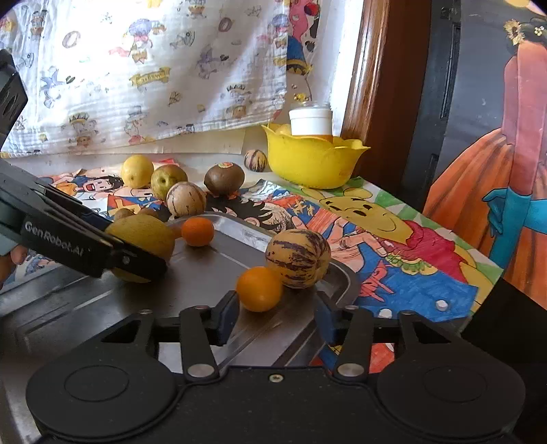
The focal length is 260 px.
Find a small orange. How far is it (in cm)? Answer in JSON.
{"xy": [259, 287], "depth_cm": 16.3}
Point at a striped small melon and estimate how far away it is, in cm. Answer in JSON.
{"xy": [299, 255], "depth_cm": 18.8}
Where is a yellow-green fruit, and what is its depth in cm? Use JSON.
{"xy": [137, 170], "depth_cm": 34.0}
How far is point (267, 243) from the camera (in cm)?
26.3
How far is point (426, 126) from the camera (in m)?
0.583
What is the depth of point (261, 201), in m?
0.383
